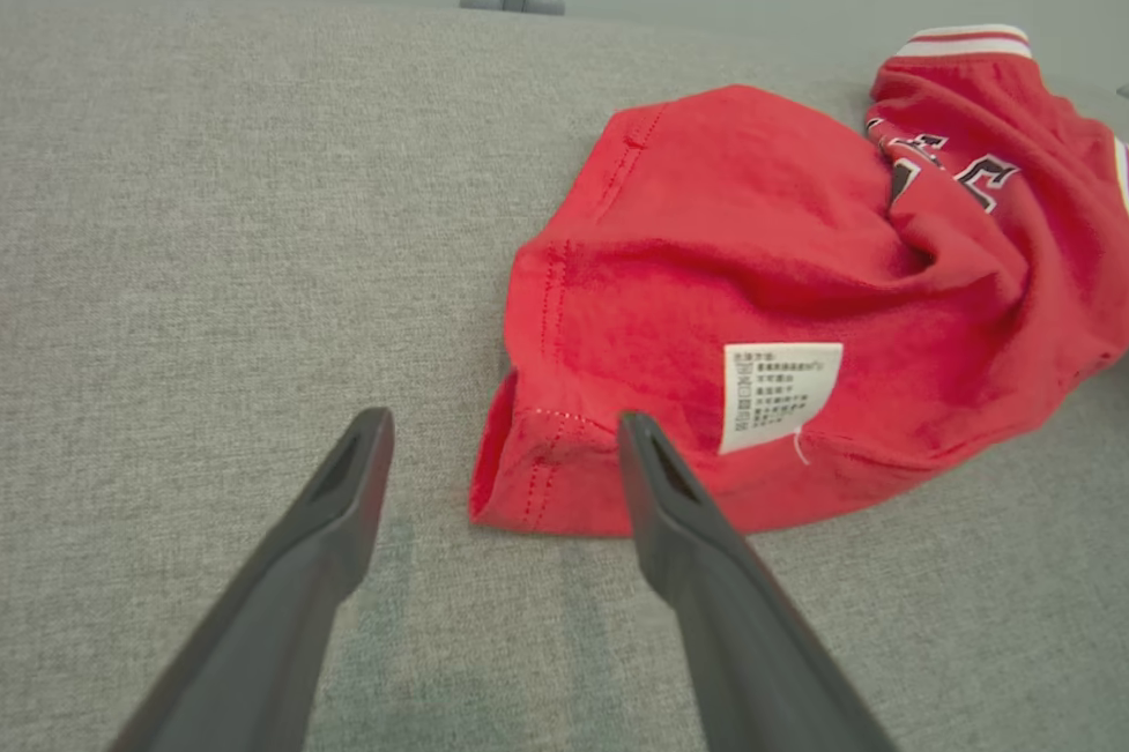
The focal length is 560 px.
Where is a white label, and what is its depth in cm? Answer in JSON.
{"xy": [778, 373], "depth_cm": 13.0}
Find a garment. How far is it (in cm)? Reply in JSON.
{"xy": [829, 292], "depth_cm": 16.0}
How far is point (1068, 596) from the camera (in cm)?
18.1
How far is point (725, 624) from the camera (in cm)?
6.6
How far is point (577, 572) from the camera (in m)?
0.154
